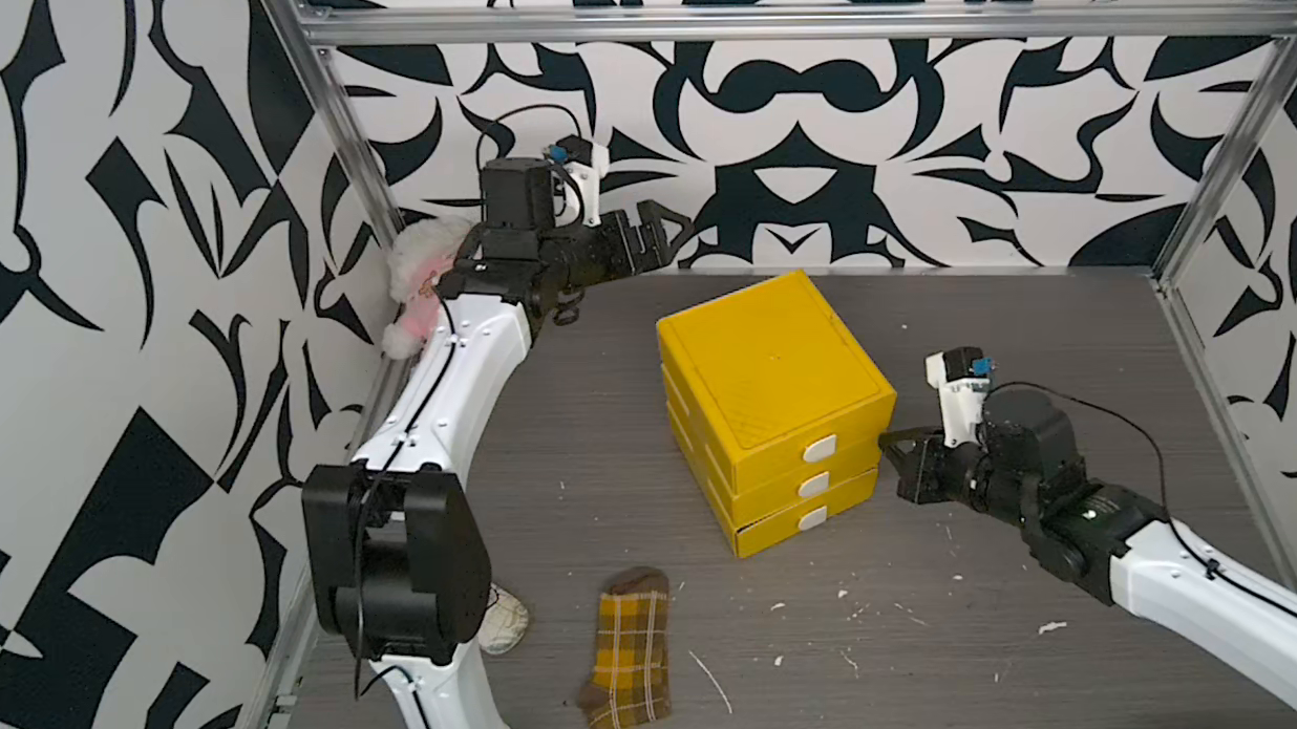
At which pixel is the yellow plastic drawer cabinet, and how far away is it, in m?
(779, 417), 0.801 m
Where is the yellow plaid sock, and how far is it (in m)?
(631, 686), 0.832 m
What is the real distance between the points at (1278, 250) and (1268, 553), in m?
0.39
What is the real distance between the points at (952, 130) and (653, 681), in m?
0.79
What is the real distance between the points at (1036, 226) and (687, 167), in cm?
53.5
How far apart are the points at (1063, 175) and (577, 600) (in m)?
0.88
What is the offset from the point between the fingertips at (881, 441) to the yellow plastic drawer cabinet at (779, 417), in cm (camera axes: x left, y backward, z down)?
10.8, 2.8, -2.6
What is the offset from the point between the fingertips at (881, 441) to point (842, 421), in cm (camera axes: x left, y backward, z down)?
4.5, 3.0, -2.3
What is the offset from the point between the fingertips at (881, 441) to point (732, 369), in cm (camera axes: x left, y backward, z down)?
15.6, -0.8, -7.4
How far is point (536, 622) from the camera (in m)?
0.88
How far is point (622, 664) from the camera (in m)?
0.85
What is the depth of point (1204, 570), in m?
0.54
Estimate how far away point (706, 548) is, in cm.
94.8
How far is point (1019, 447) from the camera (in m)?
0.63
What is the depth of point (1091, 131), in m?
1.09
